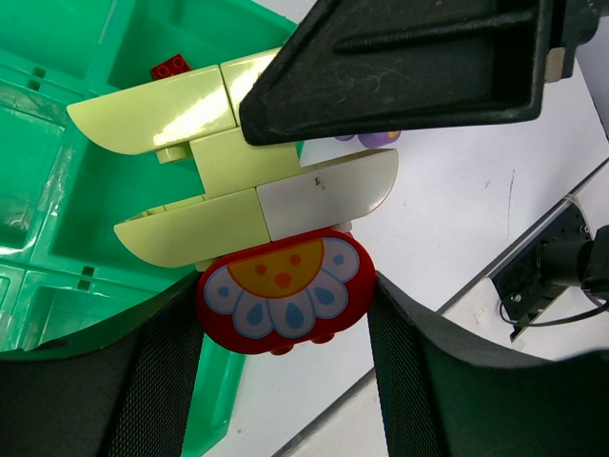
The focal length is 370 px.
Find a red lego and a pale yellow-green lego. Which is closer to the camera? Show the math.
Red lego: at (174, 66), depth ~ 32.4 cm
Pale yellow-green lego: at (231, 166), depth ~ 11.7 cm
Compare the depths: 11.7 < 32.4
Answer: pale yellow-green lego
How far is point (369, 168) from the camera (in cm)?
11.9
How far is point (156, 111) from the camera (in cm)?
11.1
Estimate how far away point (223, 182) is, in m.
0.12
